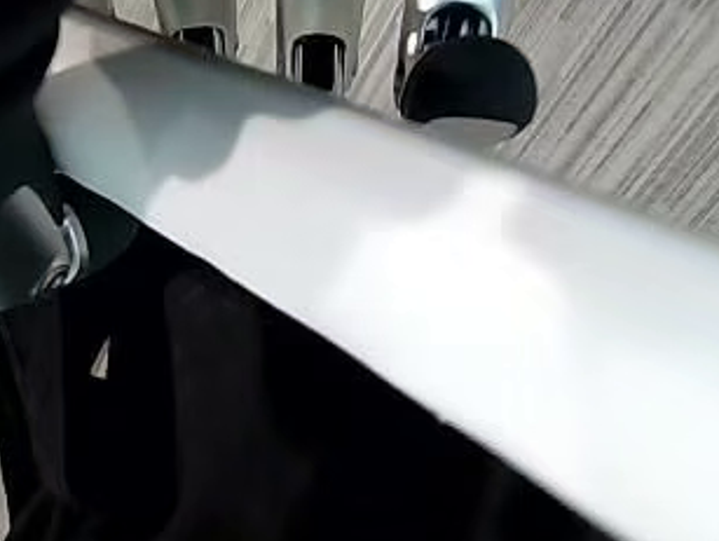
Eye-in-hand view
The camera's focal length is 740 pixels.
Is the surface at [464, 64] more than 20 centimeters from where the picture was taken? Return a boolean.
False
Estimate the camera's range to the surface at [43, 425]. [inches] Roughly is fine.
6 inches.
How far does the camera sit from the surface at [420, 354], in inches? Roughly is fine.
3 inches.
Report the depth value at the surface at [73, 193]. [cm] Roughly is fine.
10 centimeters.
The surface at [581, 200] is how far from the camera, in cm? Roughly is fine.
7 centimeters.
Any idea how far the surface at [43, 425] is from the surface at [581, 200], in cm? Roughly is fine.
13 centimeters.
